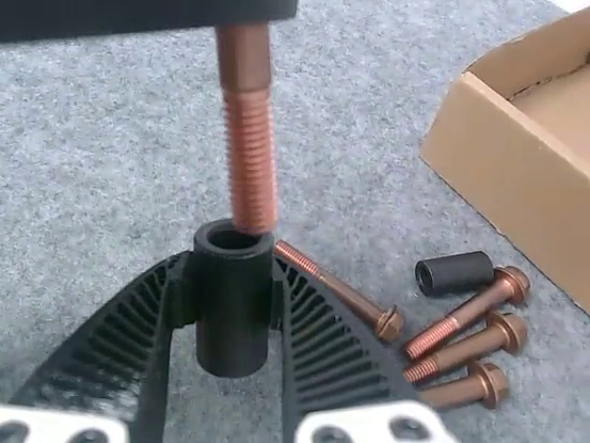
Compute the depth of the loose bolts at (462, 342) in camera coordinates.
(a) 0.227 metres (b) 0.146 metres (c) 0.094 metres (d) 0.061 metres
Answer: (a) 0.227 metres
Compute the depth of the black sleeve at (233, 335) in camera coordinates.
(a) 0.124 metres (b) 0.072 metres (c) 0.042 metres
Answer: (a) 0.124 metres
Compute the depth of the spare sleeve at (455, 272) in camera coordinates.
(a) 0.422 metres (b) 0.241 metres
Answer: (b) 0.241 metres
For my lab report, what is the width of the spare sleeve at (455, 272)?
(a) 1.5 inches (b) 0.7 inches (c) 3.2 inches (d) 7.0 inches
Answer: (b) 0.7 inches
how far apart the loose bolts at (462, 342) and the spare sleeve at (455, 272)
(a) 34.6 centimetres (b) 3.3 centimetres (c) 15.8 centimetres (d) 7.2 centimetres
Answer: (b) 3.3 centimetres
